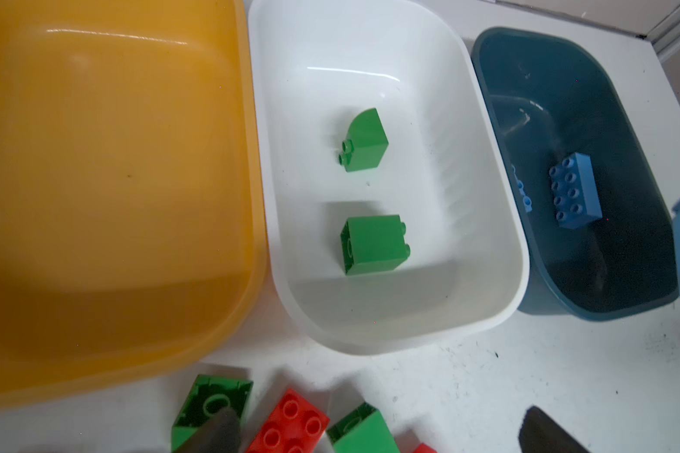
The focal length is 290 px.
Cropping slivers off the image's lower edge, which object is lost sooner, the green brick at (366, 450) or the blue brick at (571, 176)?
the green brick
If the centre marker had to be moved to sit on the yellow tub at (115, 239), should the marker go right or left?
left
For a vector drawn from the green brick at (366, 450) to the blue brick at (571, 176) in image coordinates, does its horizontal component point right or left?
right
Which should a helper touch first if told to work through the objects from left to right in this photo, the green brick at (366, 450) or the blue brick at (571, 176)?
the green brick
